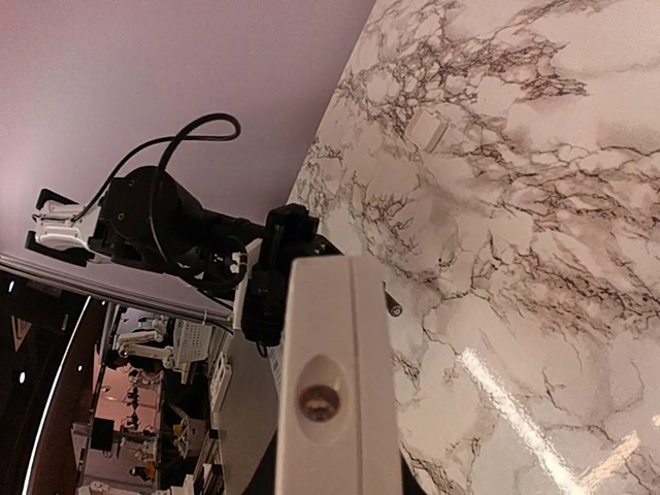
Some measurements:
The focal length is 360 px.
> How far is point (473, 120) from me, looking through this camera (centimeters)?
about 29.7cm
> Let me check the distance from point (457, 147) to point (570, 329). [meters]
about 0.200m
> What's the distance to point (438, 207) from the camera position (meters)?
about 0.319m
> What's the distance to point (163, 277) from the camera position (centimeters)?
about 82.1cm
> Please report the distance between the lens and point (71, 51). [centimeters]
about 53.3cm
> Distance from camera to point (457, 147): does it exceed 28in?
no
